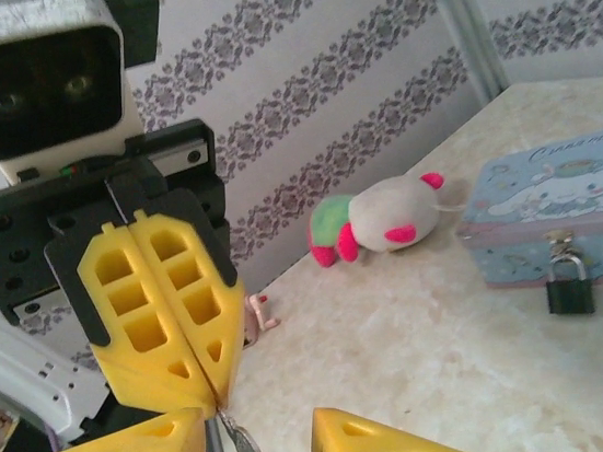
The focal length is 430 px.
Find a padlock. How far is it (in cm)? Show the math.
Location: (570, 296)
Endpoints: (565, 254), (572, 313)
Apparent size = sqrt((572 - 565)^2 + (313 - 254)^2) = 59 px
Real size ≈ 5.0 cm
Distance from the camera = focal length * real size / apparent size = 430 * 5.0 / 59 = 36.4 cm
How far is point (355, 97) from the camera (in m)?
0.74
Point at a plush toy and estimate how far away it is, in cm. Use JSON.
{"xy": [389, 218], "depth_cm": 53.4}
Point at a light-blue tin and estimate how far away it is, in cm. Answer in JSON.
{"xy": [536, 192], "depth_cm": 39.3}
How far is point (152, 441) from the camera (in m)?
0.07
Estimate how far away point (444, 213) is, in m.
0.58
